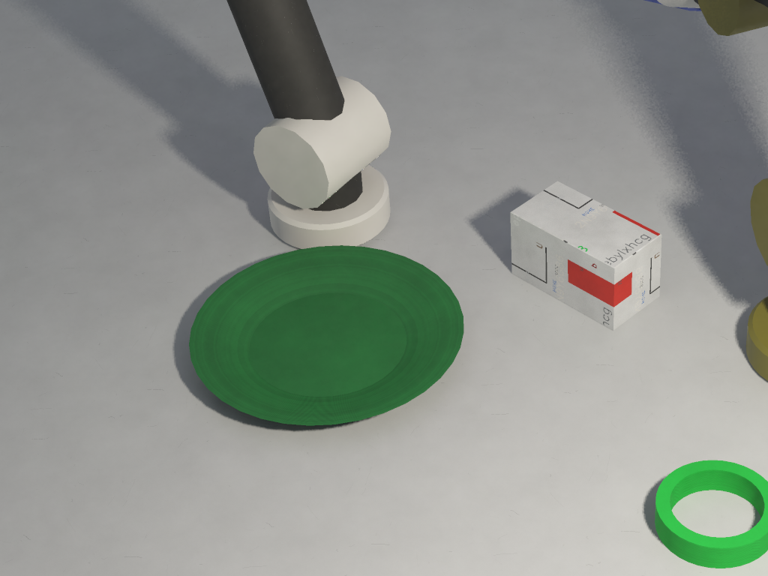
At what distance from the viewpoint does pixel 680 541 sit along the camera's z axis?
4.764ft

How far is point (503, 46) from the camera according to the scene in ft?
6.83

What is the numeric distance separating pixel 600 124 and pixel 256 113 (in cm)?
38.0

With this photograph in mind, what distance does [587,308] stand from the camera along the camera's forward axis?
1.70 m

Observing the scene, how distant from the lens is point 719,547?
1.44 metres

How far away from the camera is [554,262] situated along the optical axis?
5.578ft

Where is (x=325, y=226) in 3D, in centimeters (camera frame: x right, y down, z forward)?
(-5.7, -6.0, 178.4)

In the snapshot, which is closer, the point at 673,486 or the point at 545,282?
the point at 673,486

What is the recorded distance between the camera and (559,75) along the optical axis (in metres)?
2.03

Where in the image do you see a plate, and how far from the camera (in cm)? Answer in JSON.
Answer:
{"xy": [326, 335], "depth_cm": 170.1}

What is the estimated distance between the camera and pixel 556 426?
1.59 metres

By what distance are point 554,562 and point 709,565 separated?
123 millimetres

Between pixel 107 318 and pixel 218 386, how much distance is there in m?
0.17

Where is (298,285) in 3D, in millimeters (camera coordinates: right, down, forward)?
(-83, -3, 1755)

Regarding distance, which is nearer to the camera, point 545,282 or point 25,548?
point 25,548

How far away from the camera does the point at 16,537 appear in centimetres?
153.1

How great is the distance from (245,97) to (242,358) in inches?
17.83

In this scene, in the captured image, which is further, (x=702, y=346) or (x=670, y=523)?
(x=702, y=346)
